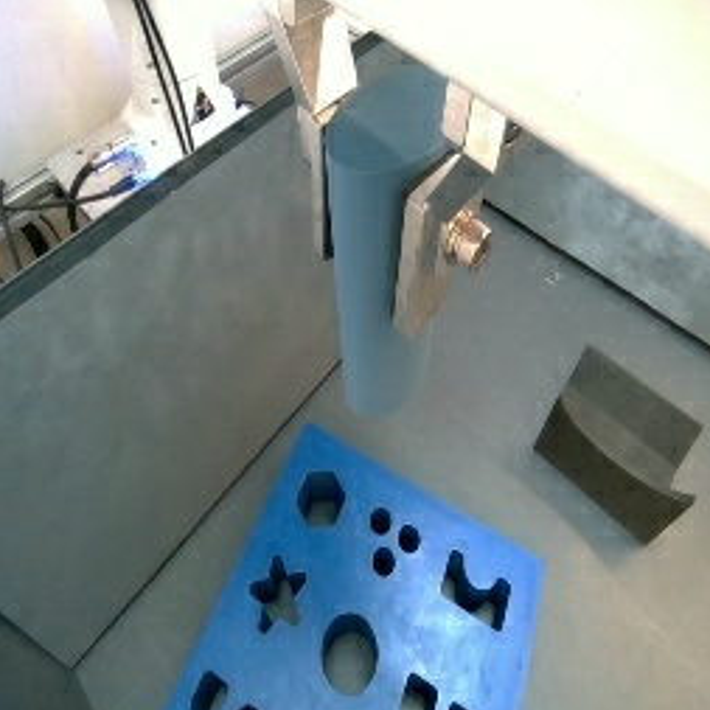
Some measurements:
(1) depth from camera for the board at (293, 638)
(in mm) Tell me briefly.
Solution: Estimated at 332mm.
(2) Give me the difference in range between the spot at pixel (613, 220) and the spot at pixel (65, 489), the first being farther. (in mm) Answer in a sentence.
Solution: My estimate is 199mm.
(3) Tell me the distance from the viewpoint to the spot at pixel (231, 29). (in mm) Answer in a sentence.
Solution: It's roughly 839mm from the lens.
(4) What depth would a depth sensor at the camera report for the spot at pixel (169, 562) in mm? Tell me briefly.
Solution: 407mm or so.
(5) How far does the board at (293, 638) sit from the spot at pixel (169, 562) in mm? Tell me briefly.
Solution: About 149mm.
